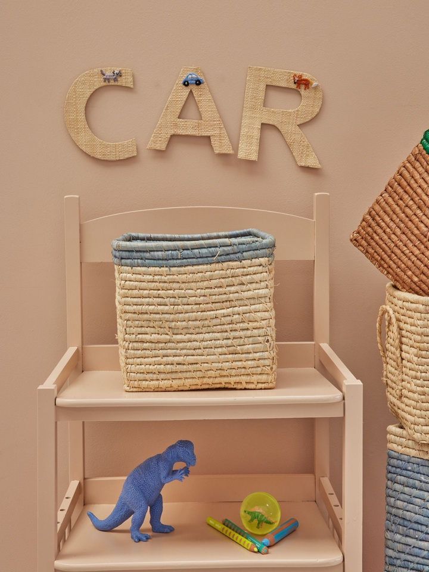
Q: real length of the striped crayon at (x=232, y=534)?
A: 48 cm
B: 23 cm
C: 11 cm
D: 5 cm
A: C: 11 cm
Q: Tell me the distance between the green transparent ball at (x=260, y=513) and the blue crayon at (x=280, y=532).
A: 3 cm
B: 6 cm
C: 2 cm
A: B: 6 cm
Q: If you measured straight from the striped crayon at (x=232, y=534) to the natural raffia basket at (x=195, y=311) with a ruler, what would you get?
A: 43 cm
B: 70 cm
C: 192 cm
D: 116 cm
A: A: 43 cm
